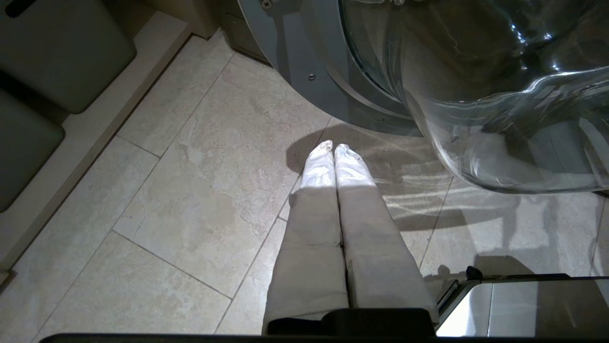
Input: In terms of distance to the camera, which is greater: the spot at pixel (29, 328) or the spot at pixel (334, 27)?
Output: The spot at pixel (29, 328)
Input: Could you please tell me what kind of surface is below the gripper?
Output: A tiled floor
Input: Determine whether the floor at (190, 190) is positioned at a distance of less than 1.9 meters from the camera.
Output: Yep
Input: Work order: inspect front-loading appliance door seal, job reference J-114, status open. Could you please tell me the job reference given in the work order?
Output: The job reference is J-114.
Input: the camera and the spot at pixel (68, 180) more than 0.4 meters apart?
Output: Yep
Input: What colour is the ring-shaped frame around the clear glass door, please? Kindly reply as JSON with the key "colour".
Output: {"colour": "grey"}
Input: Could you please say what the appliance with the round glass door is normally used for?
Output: Doing laundry
